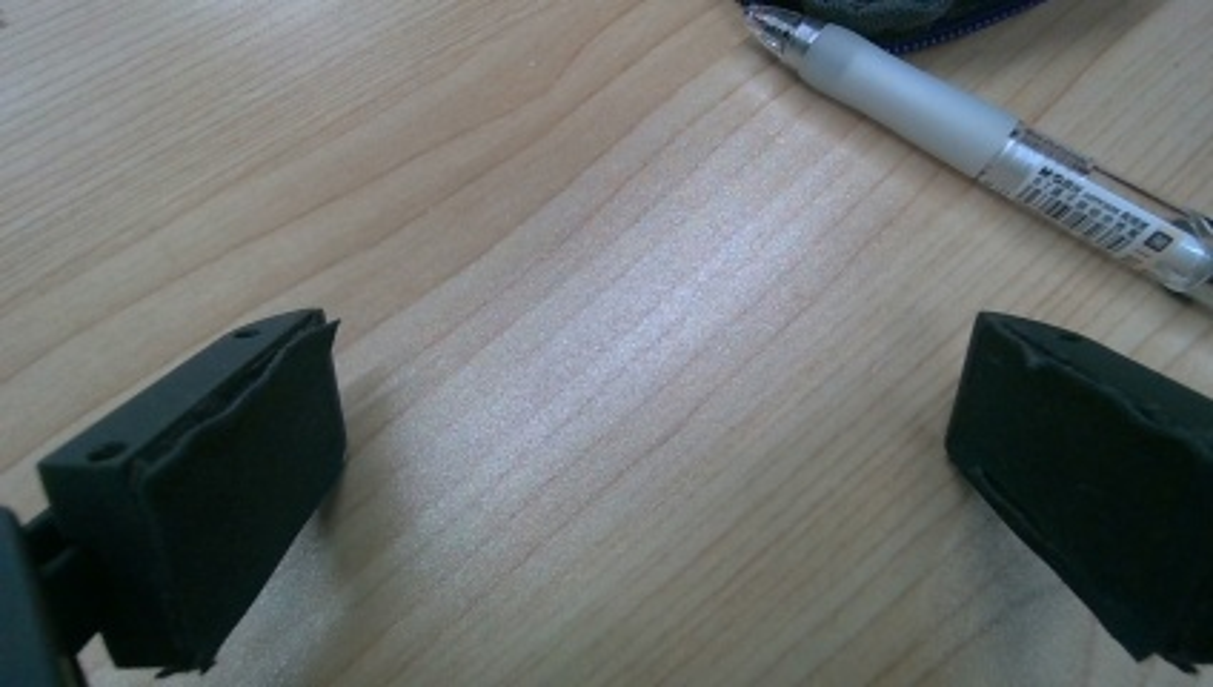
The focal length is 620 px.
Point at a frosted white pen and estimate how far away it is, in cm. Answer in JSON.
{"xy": [1148, 233], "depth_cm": 10.4}
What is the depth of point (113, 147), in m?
0.119
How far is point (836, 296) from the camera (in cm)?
10.8
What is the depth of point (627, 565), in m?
0.091
